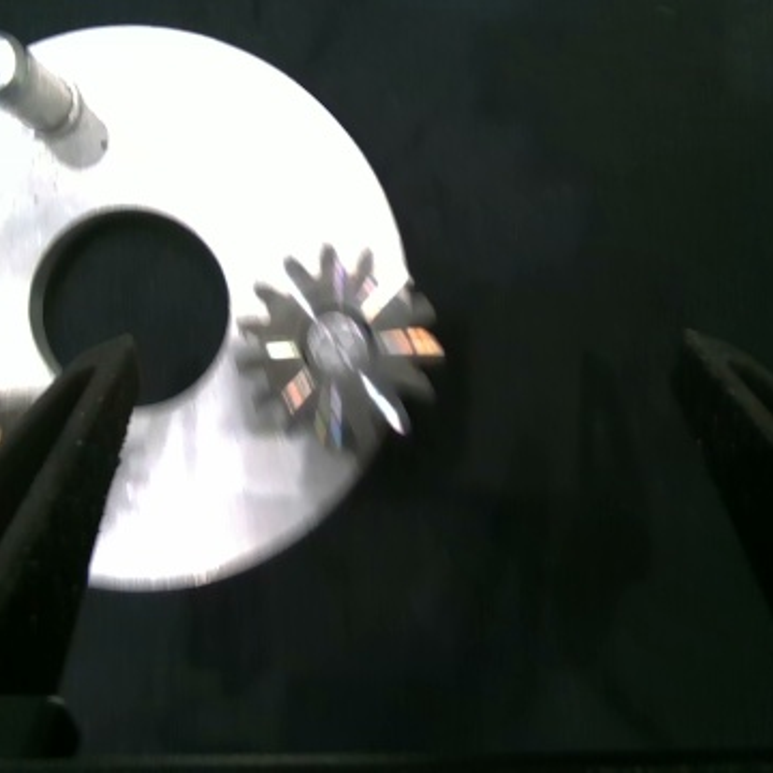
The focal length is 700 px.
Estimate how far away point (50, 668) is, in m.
0.09
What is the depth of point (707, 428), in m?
0.11
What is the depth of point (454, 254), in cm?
17.4
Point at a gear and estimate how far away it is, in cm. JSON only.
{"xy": [342, 351], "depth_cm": 14.4}
